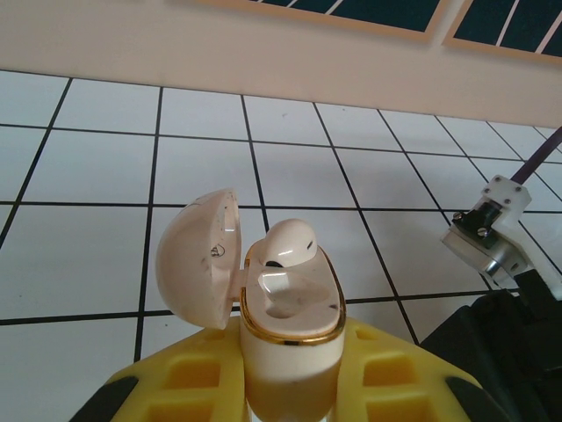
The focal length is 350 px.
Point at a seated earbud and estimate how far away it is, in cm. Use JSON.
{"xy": [290, 245], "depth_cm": 8.8}
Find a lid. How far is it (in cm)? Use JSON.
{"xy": [198, 255], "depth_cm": 6.1}
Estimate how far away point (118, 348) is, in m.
0.22
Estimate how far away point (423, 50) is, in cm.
45.2
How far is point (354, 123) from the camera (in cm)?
46.3
